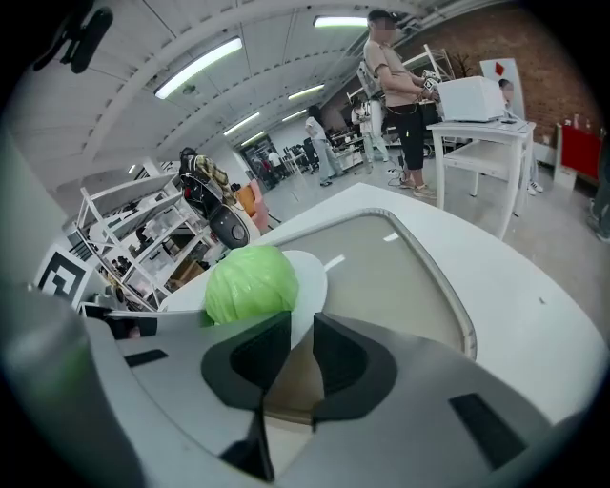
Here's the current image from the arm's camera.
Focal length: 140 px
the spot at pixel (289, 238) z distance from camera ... 0.9 ft.
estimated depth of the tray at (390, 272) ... 0.4 ft.
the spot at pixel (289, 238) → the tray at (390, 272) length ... 0.6 ft.
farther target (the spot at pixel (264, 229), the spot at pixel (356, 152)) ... The spot at pixel (356, 152).
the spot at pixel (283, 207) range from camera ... 10.2 ft.
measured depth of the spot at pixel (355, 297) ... 0.4 ft.
